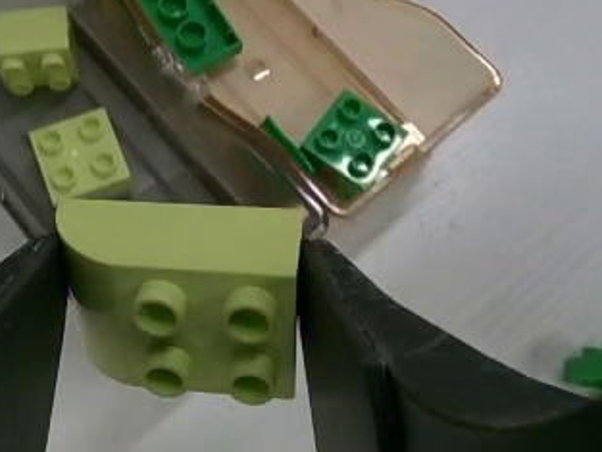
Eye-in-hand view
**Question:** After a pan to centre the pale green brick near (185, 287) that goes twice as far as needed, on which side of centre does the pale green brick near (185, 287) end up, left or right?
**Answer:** right

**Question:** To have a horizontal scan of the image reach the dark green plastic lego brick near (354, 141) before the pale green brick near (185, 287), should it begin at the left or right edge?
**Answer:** right

